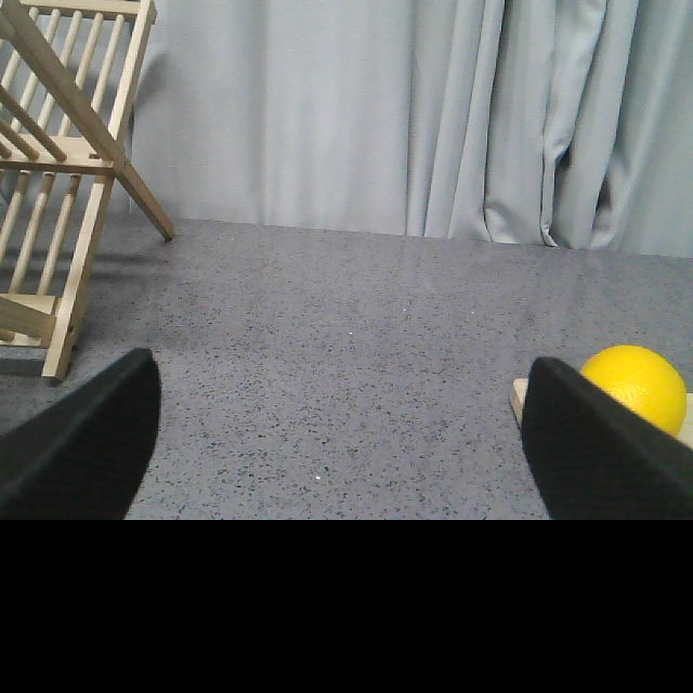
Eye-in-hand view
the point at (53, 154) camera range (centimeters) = 44.7
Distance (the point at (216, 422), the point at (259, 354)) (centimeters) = 8.5
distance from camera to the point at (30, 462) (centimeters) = 6.8
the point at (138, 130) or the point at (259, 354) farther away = point at (138, 130)
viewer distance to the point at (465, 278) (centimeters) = 62.5
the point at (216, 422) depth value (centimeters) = 38.5
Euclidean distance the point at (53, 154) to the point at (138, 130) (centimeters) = 23.4
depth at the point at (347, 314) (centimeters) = 53.2
